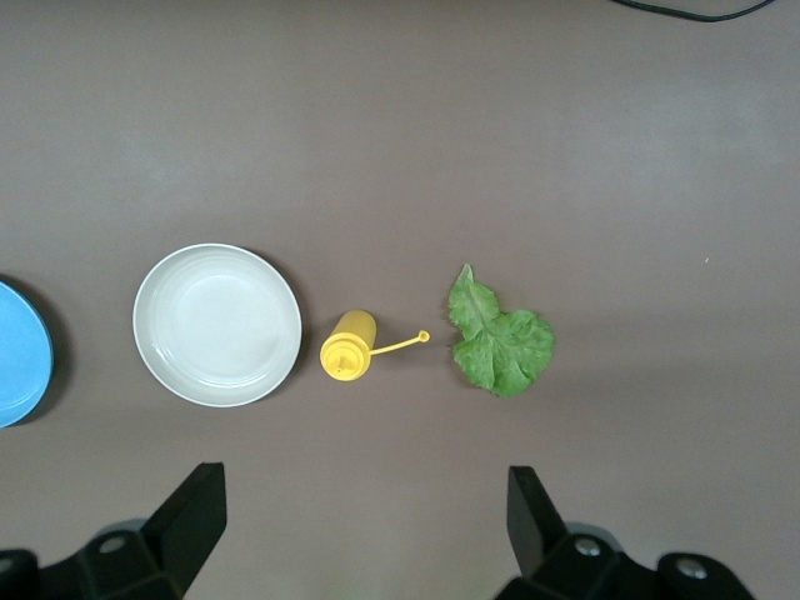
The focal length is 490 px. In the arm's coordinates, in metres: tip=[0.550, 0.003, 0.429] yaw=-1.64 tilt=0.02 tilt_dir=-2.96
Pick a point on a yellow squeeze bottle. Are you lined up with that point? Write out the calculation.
Yellow squeeze bottle: at (345, 355)
Going straight down, the gripper lands at: (389, 304)
Gap right in the picture ≈ -0.038 m
Gap up in the picture ≈ -0.027 m
Picture right, in the arm's axes = (cos(yaw), sin(yaw)) = (cos(-1.64), sin(-1.64)) = (-0.069, -0.998)
Picture up, in the arm's axes = (-sin(yaw), cos(yaw)) = (0.998, -0.069)
Move = gap right × picture right + gap up × picture up = -0.038 × (-0.069, -0.998) + (-0.027) × (0.998, -0.069) = (-0.024, 0.040) m
New position = tip + move = (0.550, 0.003) + (-0.024, 0.040) = (0.526, 0.043) m
Distance to move = √((-0.024)² + 0.040²) = 0.047 m
Lined up (within 0.02 m)? 0.047 ≥ 0.02, so no
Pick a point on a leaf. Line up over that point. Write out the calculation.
Leaf: at (504, 350)
Going straight down, the gripper lands at: (389, 304)
Gap right in the picture ≈ 0.139 m
Gap up in the picture ≈ -0.057 m
Picture right, in the arm's axes = (cos(yaw), sin(yaw)) = (cos(-1.64), sin(-1.64)) = (-0.069, -0.998)
Picture up, in the arm's axes = (-sin(yaw), cos(yaw)) = (0.998, -0.069)
Move = gap right × picture right + gap up × picture up = 0.139 × (-0.069, -0.998) + (-0.057) × (0.998, -0.069) = (-0.066, -0.135) m
New position = tip + move = (0.550, 0.003) + (-0.066, -0.135) = (0.484, -0.132) m
Distance to move = √((-0.066)² + (-0.135)²) = 0.150 m
Lined up to begin with (within 0.02 m)? 0.150 ≥ 0.02, so no
